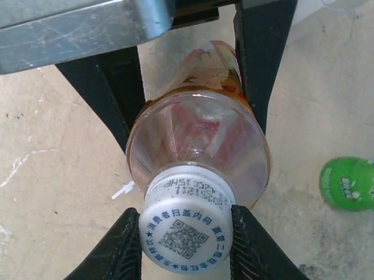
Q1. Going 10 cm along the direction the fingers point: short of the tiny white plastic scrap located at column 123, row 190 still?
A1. Yes.

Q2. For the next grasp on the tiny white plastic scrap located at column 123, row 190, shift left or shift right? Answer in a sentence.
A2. Horizontally, the tiny white plastic scrap located at column 123, row 190 is offset from the gripper to the left.

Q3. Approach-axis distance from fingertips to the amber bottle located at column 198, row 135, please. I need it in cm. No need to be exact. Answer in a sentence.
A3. Depth-wise, along the approach, the amber bottle located at column 198, row 135 lies in front of the fingers by 3 cm.

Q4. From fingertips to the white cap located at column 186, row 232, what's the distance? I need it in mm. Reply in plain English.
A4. Straight-line range from the fingertips to the white cap located at column 186, row 232: 7 mm.

